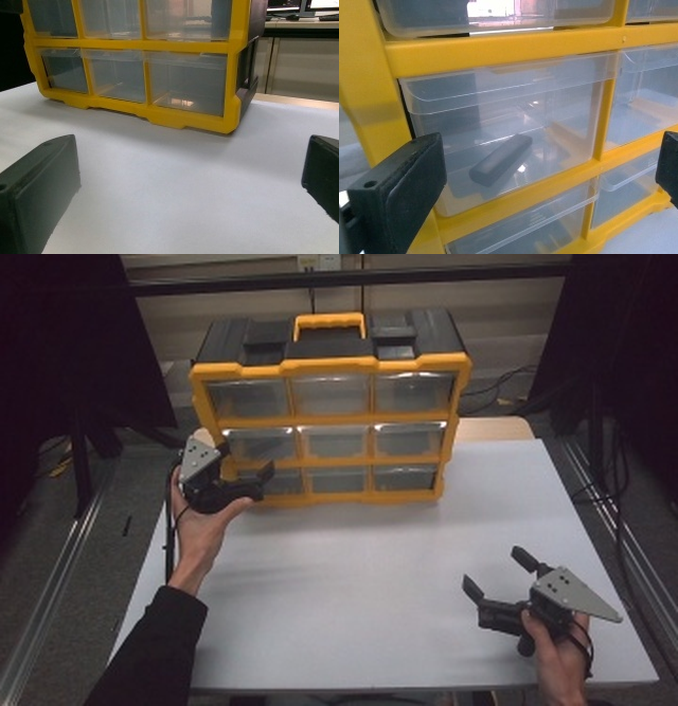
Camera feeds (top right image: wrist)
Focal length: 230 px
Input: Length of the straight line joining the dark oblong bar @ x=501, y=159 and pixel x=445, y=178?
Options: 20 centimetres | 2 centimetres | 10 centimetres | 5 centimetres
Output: 5 centimetres
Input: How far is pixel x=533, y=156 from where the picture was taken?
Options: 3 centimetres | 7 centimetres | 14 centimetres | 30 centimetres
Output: 14 centimetres
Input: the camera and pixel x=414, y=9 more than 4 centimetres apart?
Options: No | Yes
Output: Yes
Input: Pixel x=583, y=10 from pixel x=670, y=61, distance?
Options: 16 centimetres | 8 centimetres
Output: 8 centimetres
